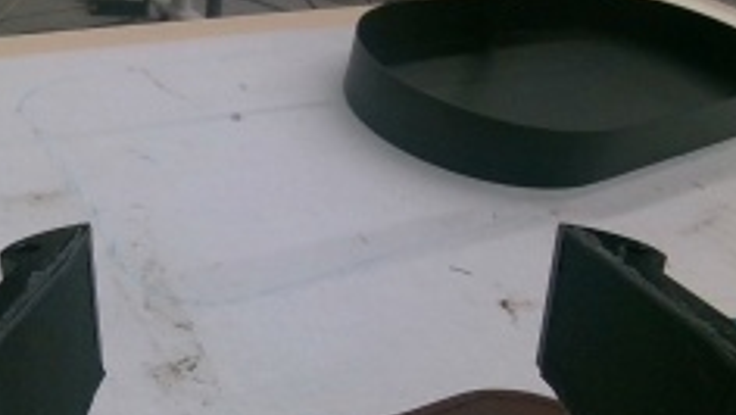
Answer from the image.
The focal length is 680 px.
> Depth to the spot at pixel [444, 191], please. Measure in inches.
12.1
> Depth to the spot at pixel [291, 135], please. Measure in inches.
12.7
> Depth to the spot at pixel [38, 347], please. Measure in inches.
3.0
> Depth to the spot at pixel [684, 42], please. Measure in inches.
20.2
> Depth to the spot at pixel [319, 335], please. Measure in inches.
8.5
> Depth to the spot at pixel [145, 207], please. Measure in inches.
10.0
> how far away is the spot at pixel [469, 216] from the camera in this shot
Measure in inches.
11.6
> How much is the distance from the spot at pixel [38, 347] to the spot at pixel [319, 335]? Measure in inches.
5.7
